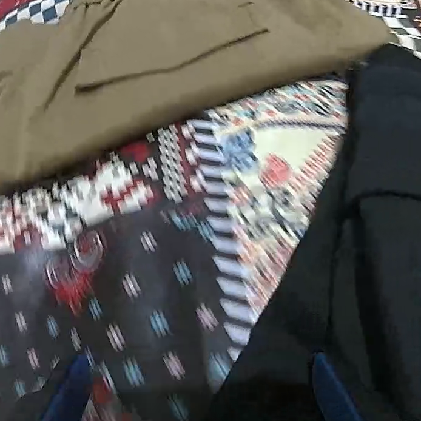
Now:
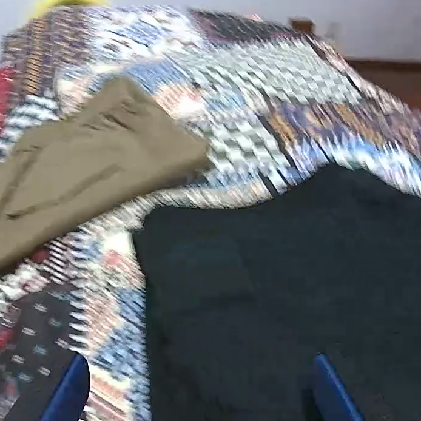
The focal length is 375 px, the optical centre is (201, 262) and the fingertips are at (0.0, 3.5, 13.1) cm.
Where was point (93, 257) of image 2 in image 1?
[242, 163]
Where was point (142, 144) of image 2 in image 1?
[289, 10]
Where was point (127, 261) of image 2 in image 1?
[305, 179]
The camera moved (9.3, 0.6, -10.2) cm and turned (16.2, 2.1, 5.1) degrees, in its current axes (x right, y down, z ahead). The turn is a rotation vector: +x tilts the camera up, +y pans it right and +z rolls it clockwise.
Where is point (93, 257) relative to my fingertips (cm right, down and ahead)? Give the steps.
Same point in image 1: (242, 163)
Lens distortion: small
Corrected for the turn = (242, 163) rotated by (-16.2, -2.1, -5.1) degrees = (223, 269)
Parallax in x = 223 - 93 = 130 px
Pixels from centre = 223 - 201 = 22 px
Depth = (focal length · move right - pixels from centre · move ahead) / parallax = (375 · 9.3 - 22 · (-10.2)) / 130 = (3487.5 - (-224.4)) / 130 = 3711.9 / 130 = 28.6 cm
Right of the camera ≈ -8.5 cm
Down from the camera ≈ -0.4 cm
From the fingertips = (right, down, depth) - fingertips = (-8.5, -0.4, 28.6) - (0.0, 3.5, 13.1) = (-8.5, -3.9, 15.5) cm
Between the fingers? no
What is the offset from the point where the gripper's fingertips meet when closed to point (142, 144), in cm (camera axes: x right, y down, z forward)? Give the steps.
Same point in image 1: (289, 10)
Lens distortion: too large to triangulate
Depth ≈ 33.4 cm
Right of the camera ≈ -5.5 cm
Down from the camera ≈ -11.0 cm
From the fingertips = (right, down, depth) - fingertips = (-5.5, -11.0, 33.4) - (0.0, 3.5, 13.1) = (-5.5, -14.5, 20.3) cm
Between the fingers? no
